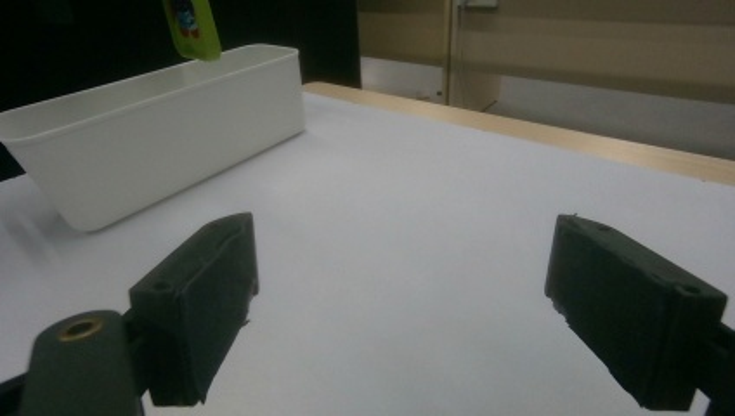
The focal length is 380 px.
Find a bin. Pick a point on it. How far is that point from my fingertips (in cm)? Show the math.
Where the fingertips would meet: pixel (396, 229), depth: about 11.2 cm
Bin: pixel (148, 137), depth: about 32.8 cm
Ahead = object depth - fingertip depth = 32.8 - 11.2 = 21.6 cm
Right of the fingertips: about -20.0 cm
Down from the fingertips: about -6.8 cm
Distance = sqrt(ahead^2 + right^2 + down^2) = sqrt(21.6^2 + (-20.0)^2 + (-6.8)^2) = 30.2 cm
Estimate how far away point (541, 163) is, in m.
0.364
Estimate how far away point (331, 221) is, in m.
0.316
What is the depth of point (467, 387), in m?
0.192
